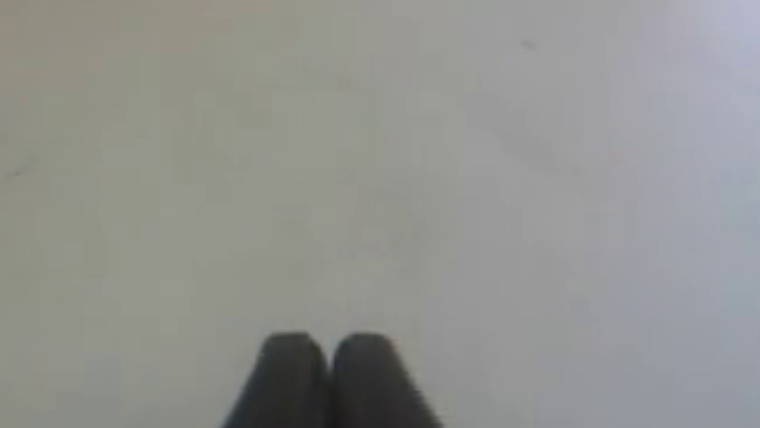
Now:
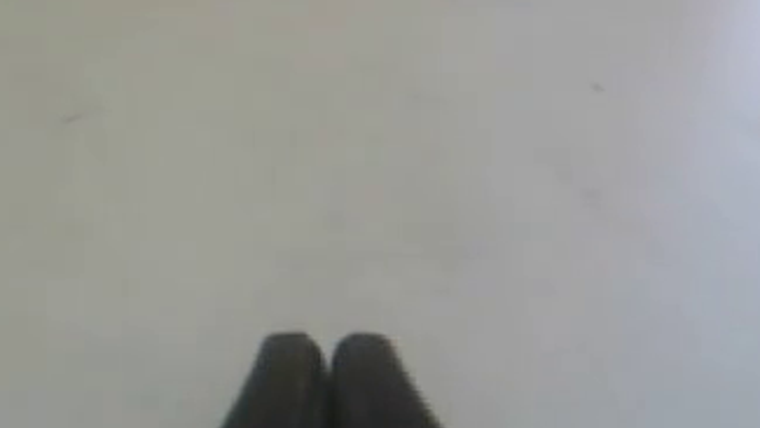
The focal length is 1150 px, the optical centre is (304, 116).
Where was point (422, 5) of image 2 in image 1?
out of view
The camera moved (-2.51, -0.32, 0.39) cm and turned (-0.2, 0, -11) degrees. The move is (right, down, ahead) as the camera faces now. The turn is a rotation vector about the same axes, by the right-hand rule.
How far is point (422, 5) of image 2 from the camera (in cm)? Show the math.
In image 1: out of view, so can't triangulate
Estimated depth ≈ 46.7 cm
